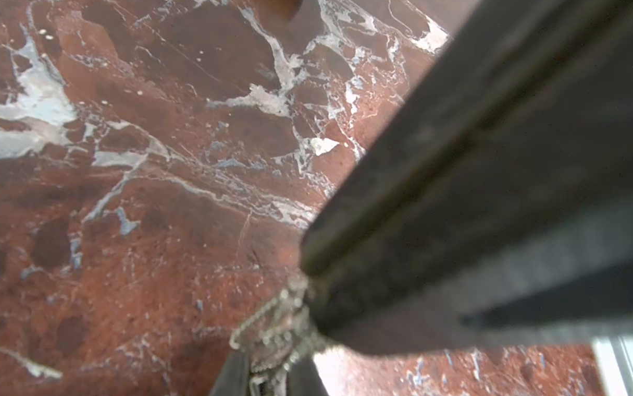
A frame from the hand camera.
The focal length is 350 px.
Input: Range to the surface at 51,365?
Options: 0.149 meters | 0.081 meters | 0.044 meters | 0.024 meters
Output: 0.081 meters
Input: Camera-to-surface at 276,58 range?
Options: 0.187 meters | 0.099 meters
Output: 0.187 meters
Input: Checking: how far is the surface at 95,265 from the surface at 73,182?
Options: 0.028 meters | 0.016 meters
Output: 0.028 meters
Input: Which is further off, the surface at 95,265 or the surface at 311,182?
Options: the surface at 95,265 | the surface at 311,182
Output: the surface at 311,182
